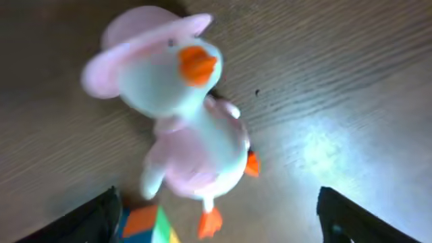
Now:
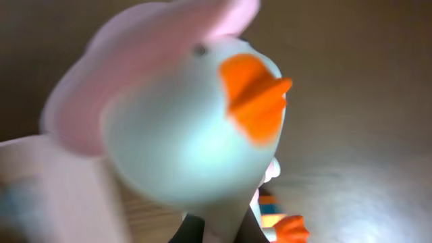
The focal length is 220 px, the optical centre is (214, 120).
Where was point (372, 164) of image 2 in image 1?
[293, 117]
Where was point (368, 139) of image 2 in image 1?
[282, 77]
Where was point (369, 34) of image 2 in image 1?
out of view
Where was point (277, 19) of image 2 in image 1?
out of view
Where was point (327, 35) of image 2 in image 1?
out of view
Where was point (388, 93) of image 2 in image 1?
out of view
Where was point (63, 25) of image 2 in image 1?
out of view
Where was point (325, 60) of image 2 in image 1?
out of view
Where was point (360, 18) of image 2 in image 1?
out of view
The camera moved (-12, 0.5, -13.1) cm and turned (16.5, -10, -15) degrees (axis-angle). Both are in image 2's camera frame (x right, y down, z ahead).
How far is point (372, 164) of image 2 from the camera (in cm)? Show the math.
In image 1: (293, 117)
Lens distortion: small
With the camera's turn undone = (293, 117) rotated by (-16.5, 10, 15) degrees = (334, 214)
Disparity in y = 214 − 164 = 50 px
Pixels from centre = 214 − 120 = 94 px
Depth = (focal length × move down − pixels from centre × move ahead) / disparity = (220 × 0.5 − 94 × (-13.1)) / 50 = (110 − (-1231.4)) / 50 = 1341.4 / 50 = 26.8 cm
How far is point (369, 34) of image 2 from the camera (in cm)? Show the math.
In image 1: out of view, so can't triangulate
Depth by eye ≈ 26.2 cm
